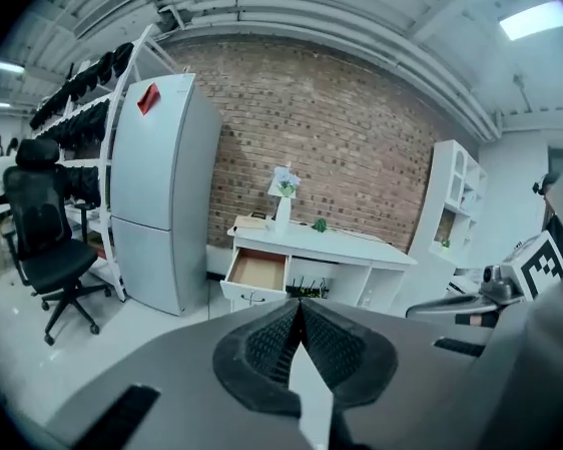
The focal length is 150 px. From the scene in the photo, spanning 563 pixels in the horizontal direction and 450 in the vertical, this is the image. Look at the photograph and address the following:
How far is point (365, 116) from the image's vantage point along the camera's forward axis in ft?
3.698

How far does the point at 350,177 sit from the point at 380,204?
0.435m

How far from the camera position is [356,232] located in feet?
4.596

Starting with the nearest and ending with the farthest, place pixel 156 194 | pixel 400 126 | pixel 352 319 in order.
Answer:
pixel 352 319, pixel 156 194, pixel 400 126

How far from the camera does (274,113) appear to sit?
3.741 ft

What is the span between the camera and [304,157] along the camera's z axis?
123.7 cm

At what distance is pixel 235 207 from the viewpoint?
4.381ft

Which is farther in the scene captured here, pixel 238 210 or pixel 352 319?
pixel 238 210

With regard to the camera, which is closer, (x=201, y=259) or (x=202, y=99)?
(x=202, y=99)

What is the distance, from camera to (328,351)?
0.237 feet

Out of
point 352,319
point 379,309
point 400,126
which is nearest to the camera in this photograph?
point 352,319

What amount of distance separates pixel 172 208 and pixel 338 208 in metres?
1.280

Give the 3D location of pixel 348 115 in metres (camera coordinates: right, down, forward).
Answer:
(0.586, -1.006, 1.132)

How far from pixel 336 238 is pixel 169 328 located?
1360mm

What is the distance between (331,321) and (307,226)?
116.3cm

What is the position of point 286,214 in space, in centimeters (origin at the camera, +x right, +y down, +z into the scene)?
(2.5, -5.7, 85.2)

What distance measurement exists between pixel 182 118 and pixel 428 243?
2.219 meters

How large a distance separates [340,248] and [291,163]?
82.1 centimetres

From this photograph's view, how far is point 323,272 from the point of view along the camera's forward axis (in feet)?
4.481

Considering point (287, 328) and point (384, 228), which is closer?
point (287, 328)

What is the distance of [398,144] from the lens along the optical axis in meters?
1.181

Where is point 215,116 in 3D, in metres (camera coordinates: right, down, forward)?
(-0.500, -0.801, 0.958)

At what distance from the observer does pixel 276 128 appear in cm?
117.4
